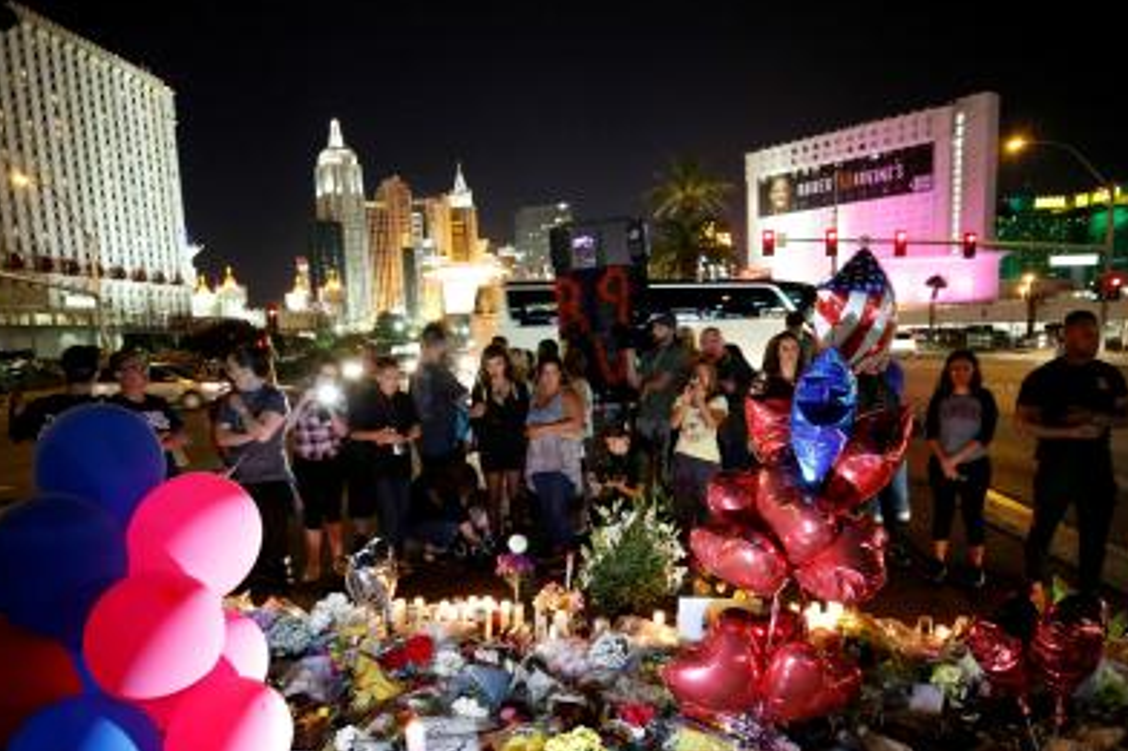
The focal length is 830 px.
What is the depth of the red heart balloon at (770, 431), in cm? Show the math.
Opposite edges: (767, 398), (767, 464)
Real size ~ 27.4 cm
Size in pixels = 464 - 398 = 66 px
Distance from the camera = focal length * real size / size in pixels = 830 * 27.4 / 66 = 344.6 cm
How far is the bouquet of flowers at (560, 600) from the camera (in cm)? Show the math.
Opposite edges: (532, 601), (583, 603)
Real size ~ 31.9 cm
Size in pixels = sqrt((583 - 532)**2 + (603 - 601)**2) = 51 px
Distance from the camera = focal length * real size / size in pixels = 830 * 31.9 / 51 = 519.2 cm
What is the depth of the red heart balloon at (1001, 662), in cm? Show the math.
Opposite edges: (976, 618), (1024, 696)
Real size ~ 41.3 cm
Size in pixels = sqrt((1024 - 976)**2 + (696 - 618)**2) = 92 px
Distance from the camera = focal length * real size / size in pixels = 830 * 41.3 / 92 = 372.6 cm
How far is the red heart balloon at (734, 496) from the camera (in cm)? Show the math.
Opposite edges: (705, 493), (755, 493)
Real size ~ 20.9 cm
Size in pixels = 755 - 705 = 50 px
Distance from the camera = focal length * real size / size in pixels = 830 * 20.9 / 50 = 346.9 cm
